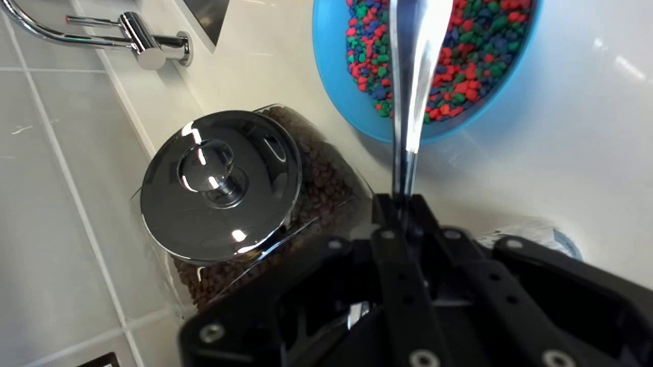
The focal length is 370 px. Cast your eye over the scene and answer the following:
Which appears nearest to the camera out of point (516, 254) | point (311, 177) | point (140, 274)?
point (516, 254)

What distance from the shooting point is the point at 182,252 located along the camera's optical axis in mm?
269

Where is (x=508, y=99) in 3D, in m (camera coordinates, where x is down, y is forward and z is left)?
(-0.063, 0.275, -0.131)

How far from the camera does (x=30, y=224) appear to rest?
15.61 inches

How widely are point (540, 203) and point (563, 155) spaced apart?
38 mm

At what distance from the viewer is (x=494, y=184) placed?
11.57 inches

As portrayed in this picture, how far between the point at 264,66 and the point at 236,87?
74 millimetres

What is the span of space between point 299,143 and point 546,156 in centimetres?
18.9

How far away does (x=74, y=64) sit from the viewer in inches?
22.45

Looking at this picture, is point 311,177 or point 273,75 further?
point 273,75

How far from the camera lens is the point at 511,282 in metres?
0.10

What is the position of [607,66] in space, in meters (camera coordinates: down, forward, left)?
(-0.073, 0.231, -0.172)

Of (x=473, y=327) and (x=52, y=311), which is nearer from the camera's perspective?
(x=473, y=327)

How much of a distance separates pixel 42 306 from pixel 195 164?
8.87 inches

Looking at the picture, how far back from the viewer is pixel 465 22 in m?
0.25

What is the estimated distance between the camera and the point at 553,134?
0.848 feet

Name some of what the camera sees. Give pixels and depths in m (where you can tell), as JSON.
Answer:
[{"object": "big clear jar", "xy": [255, 214]}, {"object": "shiny lid", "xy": [265, 168], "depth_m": 0.290}, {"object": "round blue bowl", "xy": [331, 67], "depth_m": 0.317}, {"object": "silver spoon", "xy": [410, 97], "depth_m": 0.135}]

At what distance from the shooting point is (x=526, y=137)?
0.27 metres
